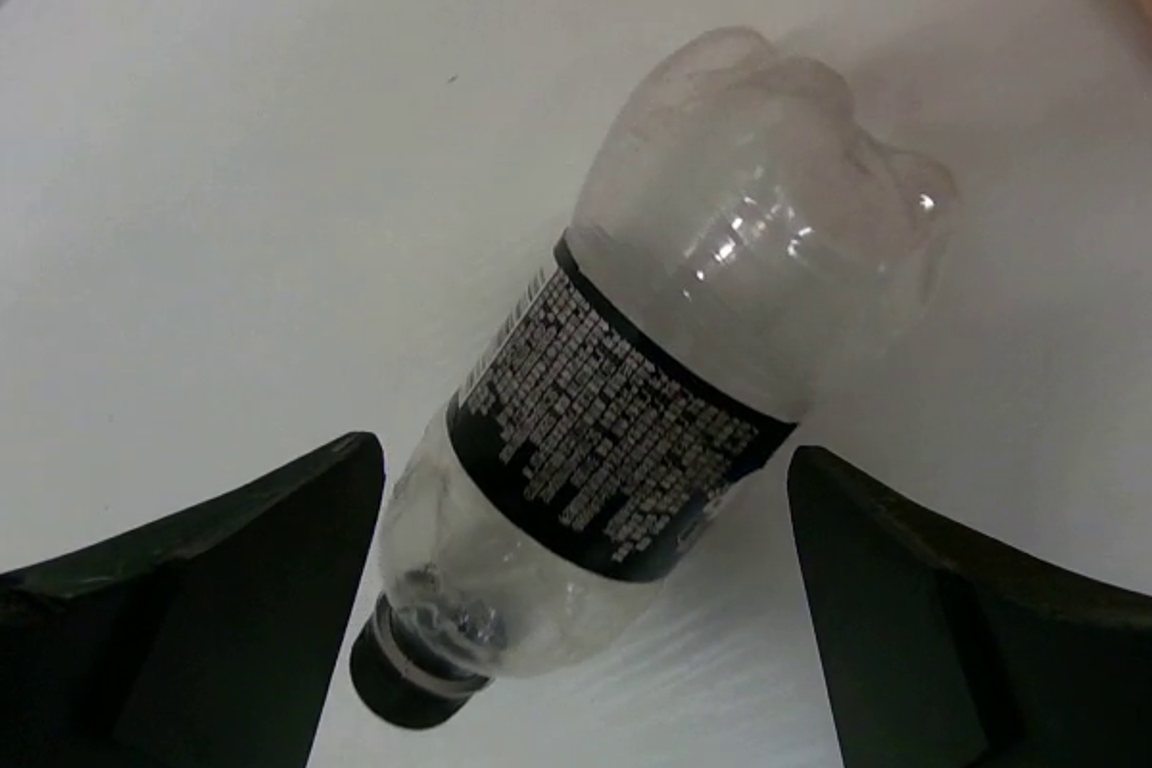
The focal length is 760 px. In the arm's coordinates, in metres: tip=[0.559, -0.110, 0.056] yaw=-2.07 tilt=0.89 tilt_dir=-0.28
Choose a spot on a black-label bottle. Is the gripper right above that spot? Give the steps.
Black-label bottle: at (649, 427)
Where the gripper would land: (581, 460)
Error right in the picture: about 0.020 m
Error up in the picture: about 0.010 m
Picture right, in the arm's axes = (cos(yaw), sin(yaw)) = (cos(-2.07), sin(-2.07)) = (-0.479, -0.878)
Picture up, in the arm's axes = (-sin(yaw), cos(yaw)) = (0.878, -0.479)
Move = error right * picture right + error up * picture up = 0.020 * (-0.479, -0.878) + 0.010 * (0.878, -0.479) = (-0.001, -0.022) m
Goal = tip + move = (0.559, -0.110) + (-0.001, -0.022) = (0.558, -0.132) m
Distance to move = sqrt((-0.001)^2 + (-0.022)^2) = 0.022 m
Lined up (within 0.02 m)? 0.022 >= 0.02, so no
